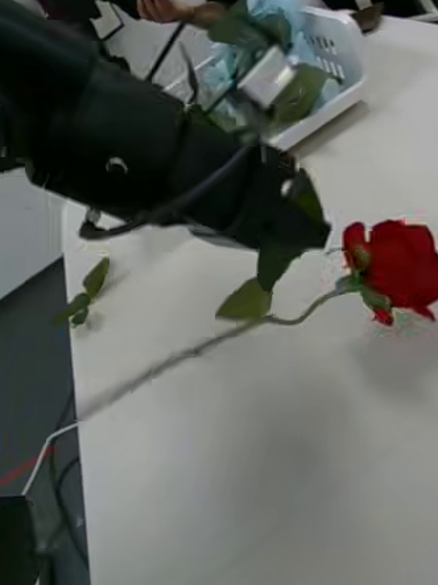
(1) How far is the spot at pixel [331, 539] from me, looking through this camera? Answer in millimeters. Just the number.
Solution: 368
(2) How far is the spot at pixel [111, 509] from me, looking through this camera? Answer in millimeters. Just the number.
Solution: 494
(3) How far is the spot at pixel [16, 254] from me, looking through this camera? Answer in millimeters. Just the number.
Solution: 2696
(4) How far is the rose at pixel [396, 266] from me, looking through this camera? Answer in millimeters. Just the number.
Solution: 379
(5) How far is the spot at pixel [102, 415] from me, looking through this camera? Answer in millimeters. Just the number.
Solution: 588
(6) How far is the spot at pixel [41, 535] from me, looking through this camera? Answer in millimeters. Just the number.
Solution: 1597
